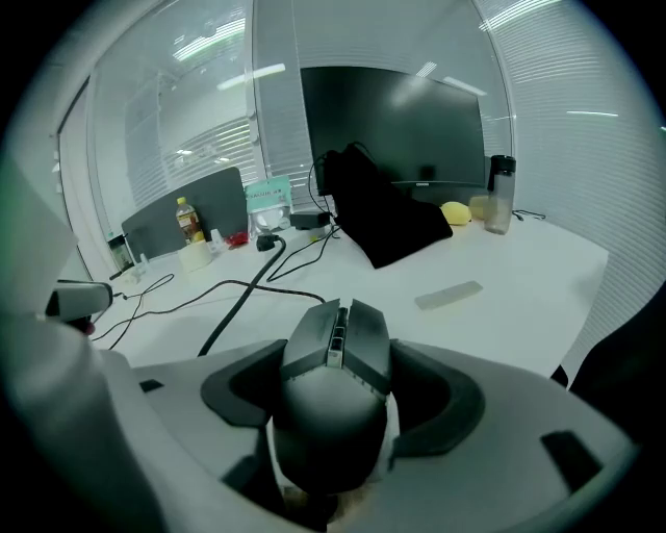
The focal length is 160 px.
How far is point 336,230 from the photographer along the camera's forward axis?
1.223ft

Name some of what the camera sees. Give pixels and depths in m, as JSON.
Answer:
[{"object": "dark grey computer mouse", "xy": [335, 375], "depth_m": 0.079}]

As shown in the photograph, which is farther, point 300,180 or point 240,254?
point 300,180

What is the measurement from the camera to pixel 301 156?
18.96 inches

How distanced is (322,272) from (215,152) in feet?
2.054

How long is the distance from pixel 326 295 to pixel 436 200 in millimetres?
608

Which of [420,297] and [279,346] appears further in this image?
[420,297]

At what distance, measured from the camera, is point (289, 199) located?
1.601ft

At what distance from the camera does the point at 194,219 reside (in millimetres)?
432

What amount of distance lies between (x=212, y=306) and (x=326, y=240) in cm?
26.0

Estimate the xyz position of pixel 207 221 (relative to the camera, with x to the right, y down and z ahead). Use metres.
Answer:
(-0.481, -0.162, 0.482)

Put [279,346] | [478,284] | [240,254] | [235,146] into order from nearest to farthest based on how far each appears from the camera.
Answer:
[279,346] → [478,284] → [240,254] → [235,146]

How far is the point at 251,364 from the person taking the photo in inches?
2.63

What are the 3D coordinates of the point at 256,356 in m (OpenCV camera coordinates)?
(-0.045, 0.052, 0.076)

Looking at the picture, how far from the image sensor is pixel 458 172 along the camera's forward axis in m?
0.393

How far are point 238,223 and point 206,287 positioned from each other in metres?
0.341

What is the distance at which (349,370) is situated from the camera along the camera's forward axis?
0.082 meters

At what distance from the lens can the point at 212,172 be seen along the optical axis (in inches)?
17.81
